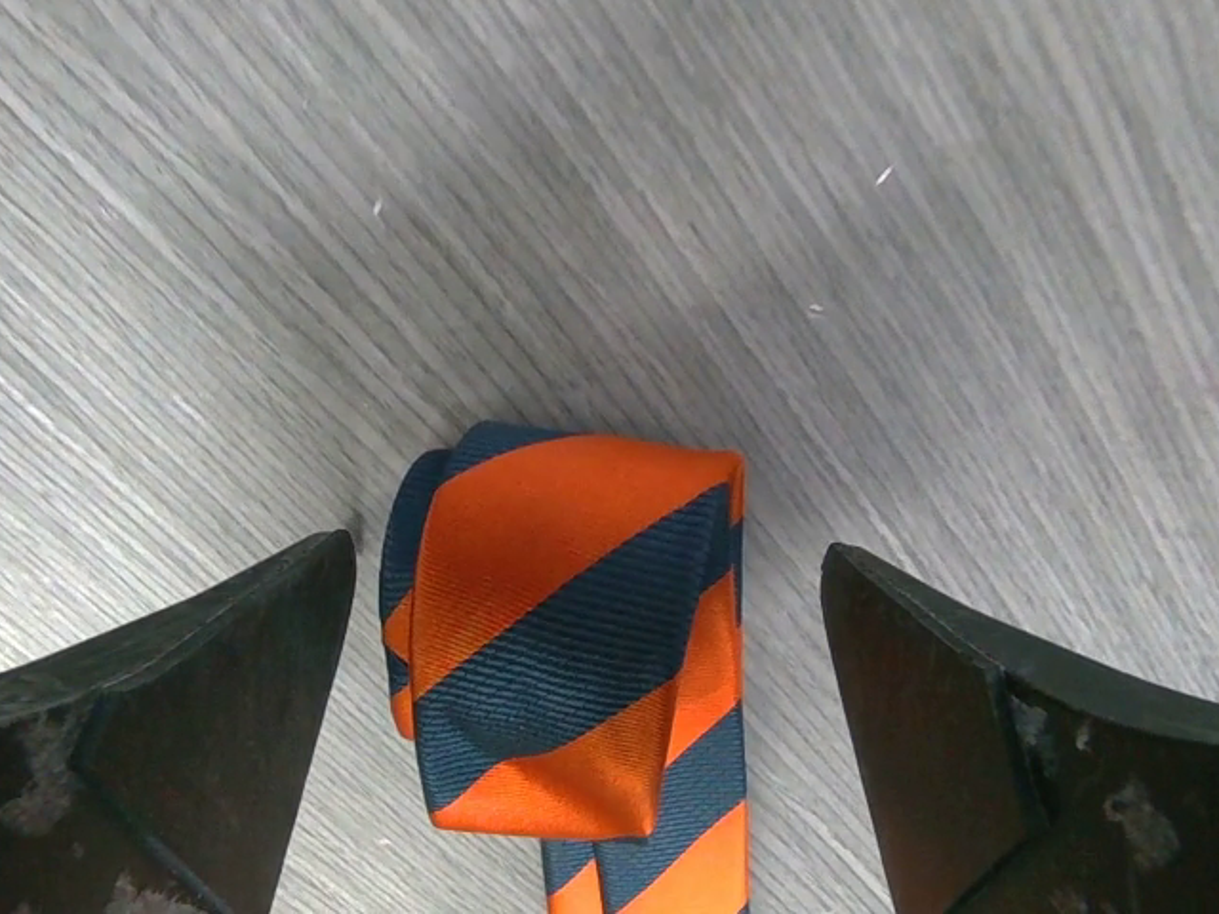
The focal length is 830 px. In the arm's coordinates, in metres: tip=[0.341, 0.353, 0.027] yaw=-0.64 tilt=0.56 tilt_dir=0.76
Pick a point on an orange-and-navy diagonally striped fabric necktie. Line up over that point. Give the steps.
Orange-and-navy diagonally striped fabric necktie: at (560, 619)
Spot straight below the gripper: (580, 552)
Offset right in the image ≈ -0.006 m
Offset up in the image ≈ 0.006 m (as if seen from straight overhead; perspective puts the point's pixel below the landing spot)
Image right, in the arm's axes = (cos(yaw), sin(yaw)) = (cos(-0.64), sin(-0.64)) = (0.802, -0.597)
Image up, in the arm's axes = (-sin(yaw), cos(yaw)) = (0.597, 0.802)
Move = offset right × image right + offset up × image up = -0.006 × (0.802, -0.597) + 0.006 × (0.597, 0.802) = (-0.001, 0.008) m
Target = tip + move = (0.341, 0.353) + (-0.001, 0.008) = (0.340, 0.361) m
Distance to move = √((-0.001)² + 0.008²) = 0.008 m
Lined up to begin with (within 0.02 m)? 0.008 < 0.02, so yes
